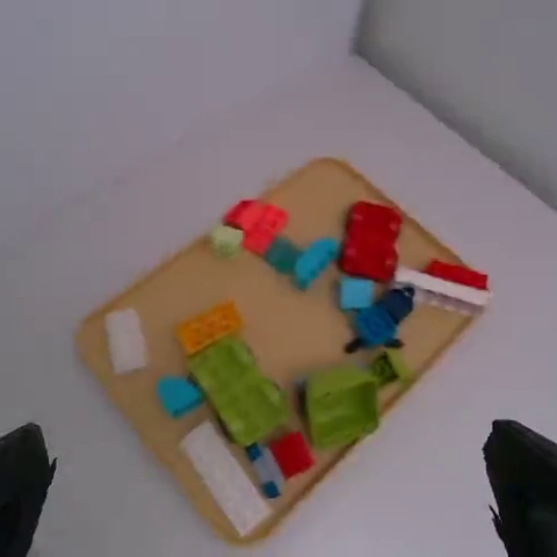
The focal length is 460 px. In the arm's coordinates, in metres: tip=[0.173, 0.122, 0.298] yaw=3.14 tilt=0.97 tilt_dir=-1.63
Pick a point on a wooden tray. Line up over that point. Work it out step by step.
Wooden tray: pixel (281, 317)
Spot straight below the gripper: (242, 512)
Offset right in the image ≈ 0.038 m
Offset up in the image ≈ 0.185 m
Image right, in the arm's axes = (cos(yaw), sin(yaw)) = (cos(3.14), sin(3.14)) = (-1.000, 0.002)
Image up, in the arm's axes = (-sin(yaw), cos(yaw)) = (-0.002, -1.000)
Move = offset right · image right + offset up · image up = 0.038 · (-1.000, 0.002) + 0.185 · (-0.002, -1.000) = (-0.038, -0.185) m
New position = tip + move = (0.173, 0.122) + (-0.038, -0.185) = (0.135, -0.063) m
Distance to move = √((-0.038)² + (-0.185)²) = 0.189 m
Lined up before the move (within 0.02 m)? 0.189 ≥ 0.02, so no
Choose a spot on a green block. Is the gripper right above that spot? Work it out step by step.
Green block: pixel (238, 385)
Spot straight below the gripper: (242, 512)
Offset right in the image ≈ -0.006 m
Offset up in the image ≈ 0.105 m
Image right, in the arm's axes = (cos(yaw), sin(yaw)) = (cos(3.14), sin(3.14)) = (-1.000, 0.002)
Image up, in the arm's axes = (-sin(yaw), cos(yaw)) = (-0.002, -1.000)
Move = offset right · image right + offset up · image up = -0.006 · (-1.000, 0.002) + 0.105 · (-0.002, -1.000) = (0.006, -0.105) m
New position = tip + move = (0.173, 0.122) + (0.006, -0.105) = (0.179, 0.017) m
Distance to move = √(0.006² + (-0.105)²) = 0.105 m
Lined up (within 0.02 m)? 0.105 ≥ 0.02, so no
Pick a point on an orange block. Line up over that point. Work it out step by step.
Orange block: pixel (208, 328)
Spot straight below the gripper: (242, 512)
Offset right in the image ≈ -0.036 m
Offset up in the image ≈ 0.161 m
Image right, in the arm's axes = (cos(yaw), sin(yaw)) = (cos(3.14), sin(3.14)) = (-1.000, 0.002)
Image up, in the arm's axes = (-sin(yaw), cos(yaw)) = (-0.002, -1.000)
Move = offset right · image right + offset up · image up = -0.036 · (-1.000, 0.002) + 0.161 · (-0.002, -1.000) = (0.036, -0.161) m
New position = tip + move = (0.173, 0.122) + (0.036, -0.161) = (0.209, -0.039) m
Distance to move = √(0.036² + (-0.161)²) = 0.165 m
Lined up before the move (within 0.02 m)? 0.165 ≥ 0.02, so no
